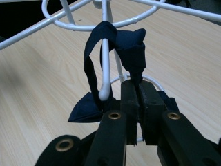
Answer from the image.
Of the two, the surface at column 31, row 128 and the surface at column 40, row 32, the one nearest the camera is the surface at column 31, row 128.
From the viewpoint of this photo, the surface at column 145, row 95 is 87 millimetres away.
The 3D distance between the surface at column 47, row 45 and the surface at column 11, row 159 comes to 284 millimetres.
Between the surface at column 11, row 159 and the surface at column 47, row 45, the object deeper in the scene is the surface at column 47, row 45.
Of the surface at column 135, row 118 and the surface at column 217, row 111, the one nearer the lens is the surface at column 135, row 118.
